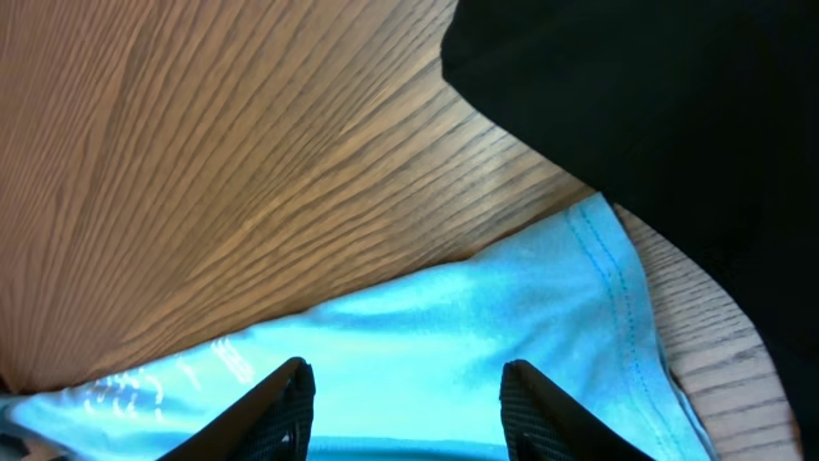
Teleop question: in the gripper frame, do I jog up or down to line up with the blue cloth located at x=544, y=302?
Down

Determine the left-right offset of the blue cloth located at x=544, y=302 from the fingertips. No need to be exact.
Right by 62 millimeters

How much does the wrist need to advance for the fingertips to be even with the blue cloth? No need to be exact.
84 millimeters

